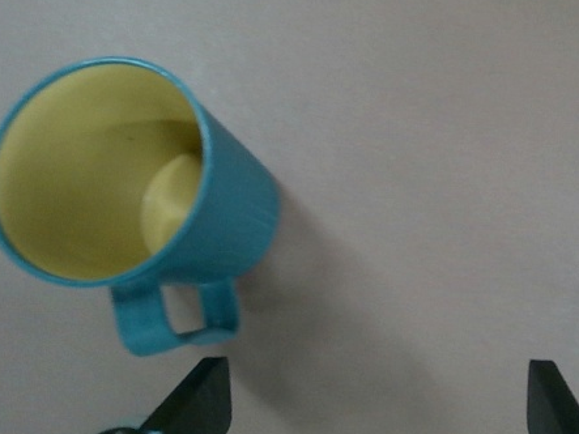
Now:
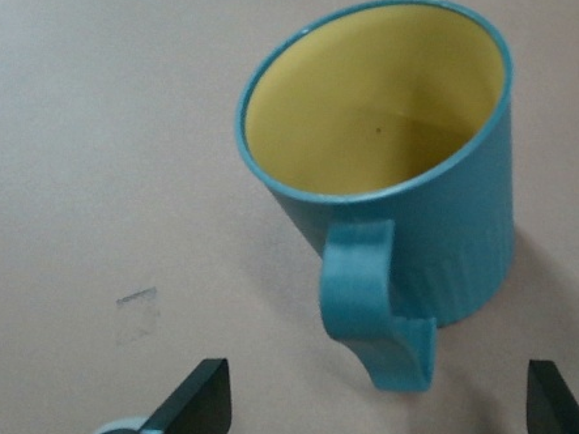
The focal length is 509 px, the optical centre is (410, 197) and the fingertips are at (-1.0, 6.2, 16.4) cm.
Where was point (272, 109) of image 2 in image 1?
[16, 177]
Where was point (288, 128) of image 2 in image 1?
[37, 179]
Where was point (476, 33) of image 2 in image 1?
[160, 77]
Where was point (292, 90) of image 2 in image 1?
[28, 151]
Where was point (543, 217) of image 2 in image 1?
[297, 174]
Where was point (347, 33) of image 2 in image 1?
[60, 94]
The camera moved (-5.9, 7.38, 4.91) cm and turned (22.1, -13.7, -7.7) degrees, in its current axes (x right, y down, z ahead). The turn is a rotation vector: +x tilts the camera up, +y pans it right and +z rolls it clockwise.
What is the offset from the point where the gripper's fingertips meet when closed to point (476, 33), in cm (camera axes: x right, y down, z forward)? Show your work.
Same point in image 1: (160, 77)
Lens distortion: small
With the camera's turn undone = (160, 77) rotated by (-22.1, 13.7, 7.7) degrees = (306, 256)
Shift in y = 256 - 33 = 223 px
Pixels from centre = 256 - 197 = 59 px
Depth = (focal length · move down - pixels from centre · move ahead) / shift = (509 · 7.38 - 59 · 4.91) / 223 = (3756.42 - 289.69) / 223 = 3466.73 / 223 = 15.5 cm
Right of the camera = (x - centre x) · depth / focal length = (476 - 410) · 15.5 / 509 = 2.0 cm
Down from the camera = (y - centre y) · depth / focal length = (33 - 197) · 15.5 / 509 = -5.0 cm
Offset = (right, down, depth) - fingertips = (2.0, -5.0, 15.5) - (-1.0, 6.2, 16.4) = (3.0, -11.2, -0.9) cm
If I closed now, would that point be between the fingertips? no
